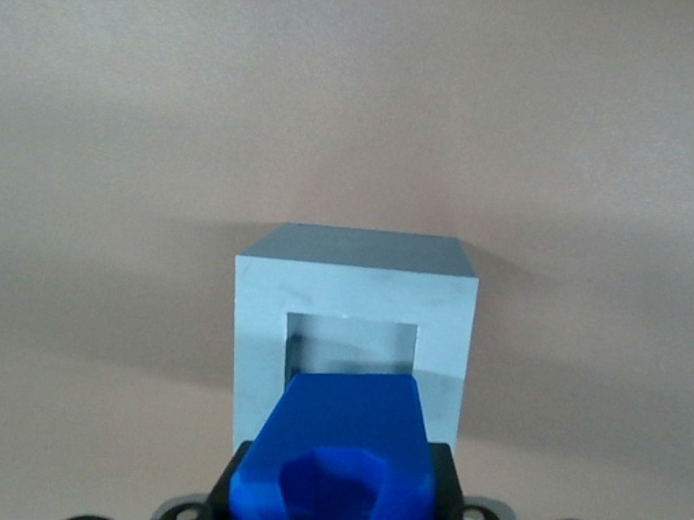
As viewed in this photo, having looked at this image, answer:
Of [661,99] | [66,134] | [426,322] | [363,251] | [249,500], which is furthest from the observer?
[66,134]

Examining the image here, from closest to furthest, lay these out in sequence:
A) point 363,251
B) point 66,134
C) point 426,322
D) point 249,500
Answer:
point 249,500
point 426,322
point 363,251
point 66,134

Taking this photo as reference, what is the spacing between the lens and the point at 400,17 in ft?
0.80

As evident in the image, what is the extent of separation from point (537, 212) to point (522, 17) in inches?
3.59

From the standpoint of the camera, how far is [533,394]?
279 mm

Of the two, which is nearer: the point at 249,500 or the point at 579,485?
the point at 249,500

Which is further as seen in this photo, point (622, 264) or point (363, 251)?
point (622, 264)

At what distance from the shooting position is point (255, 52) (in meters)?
0.25

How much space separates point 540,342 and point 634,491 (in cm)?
11.1

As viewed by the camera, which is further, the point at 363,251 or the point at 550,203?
the point at 550,203

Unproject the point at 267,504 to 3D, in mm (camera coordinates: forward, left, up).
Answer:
(110, 17, -51)

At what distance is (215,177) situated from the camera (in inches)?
10.61

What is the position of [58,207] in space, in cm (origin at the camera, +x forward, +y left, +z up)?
(28.1, 14.7, 2.7)

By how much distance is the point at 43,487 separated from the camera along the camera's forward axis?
32.1 centimetres

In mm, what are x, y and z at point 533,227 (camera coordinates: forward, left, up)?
(259, -94, 16)

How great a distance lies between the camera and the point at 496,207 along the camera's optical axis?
25.9 cm

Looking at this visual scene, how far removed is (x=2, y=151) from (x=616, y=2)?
11.99 inches

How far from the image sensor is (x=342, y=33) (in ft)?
0.81

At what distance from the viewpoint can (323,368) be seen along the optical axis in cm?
21.2

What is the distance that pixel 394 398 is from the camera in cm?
15.5

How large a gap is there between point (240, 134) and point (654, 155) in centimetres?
20.2

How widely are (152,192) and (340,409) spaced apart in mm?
176

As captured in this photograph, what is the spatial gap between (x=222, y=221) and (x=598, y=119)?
0.628 feet
